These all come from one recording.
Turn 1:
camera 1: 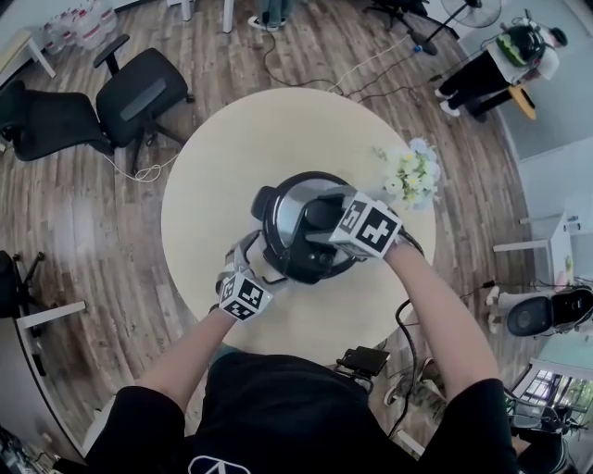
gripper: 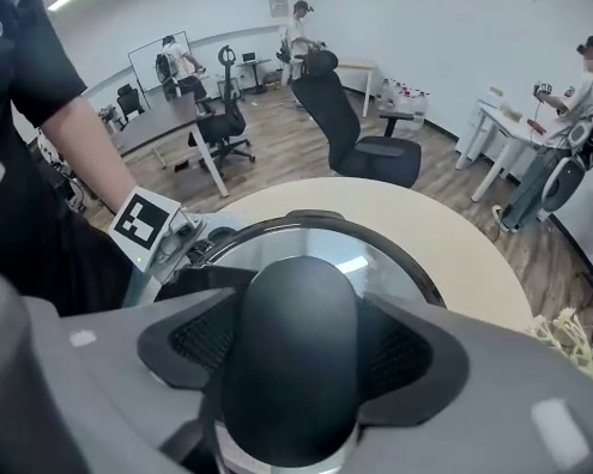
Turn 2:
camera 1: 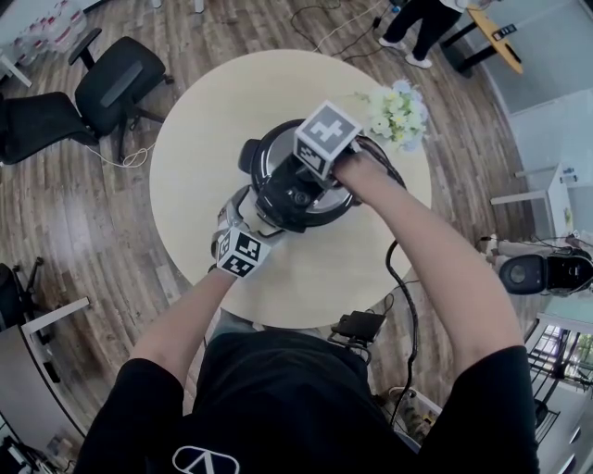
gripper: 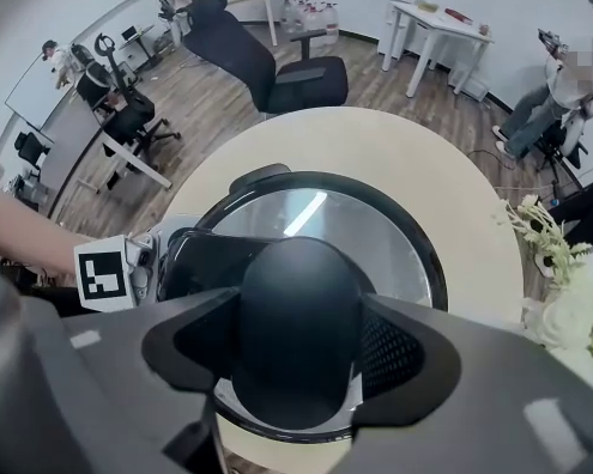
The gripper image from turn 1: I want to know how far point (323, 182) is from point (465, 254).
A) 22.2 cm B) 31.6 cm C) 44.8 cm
C)

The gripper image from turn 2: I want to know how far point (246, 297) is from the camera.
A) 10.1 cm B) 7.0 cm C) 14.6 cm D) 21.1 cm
A)

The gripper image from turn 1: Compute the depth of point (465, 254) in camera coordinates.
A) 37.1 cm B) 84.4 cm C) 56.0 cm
A)

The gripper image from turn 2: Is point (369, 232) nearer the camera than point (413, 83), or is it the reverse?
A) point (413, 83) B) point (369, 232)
B)

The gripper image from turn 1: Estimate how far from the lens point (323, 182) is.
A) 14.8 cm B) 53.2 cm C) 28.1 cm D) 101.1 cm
B)

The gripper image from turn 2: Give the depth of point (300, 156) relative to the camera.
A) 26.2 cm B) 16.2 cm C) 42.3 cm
C)

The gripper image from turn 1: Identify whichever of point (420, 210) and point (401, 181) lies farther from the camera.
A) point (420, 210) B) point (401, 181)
B)

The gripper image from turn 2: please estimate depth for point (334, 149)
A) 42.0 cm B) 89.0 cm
A)

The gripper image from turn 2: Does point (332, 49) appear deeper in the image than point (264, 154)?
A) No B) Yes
B)

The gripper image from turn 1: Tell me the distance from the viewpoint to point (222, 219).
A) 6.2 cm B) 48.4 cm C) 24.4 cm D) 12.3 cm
C)

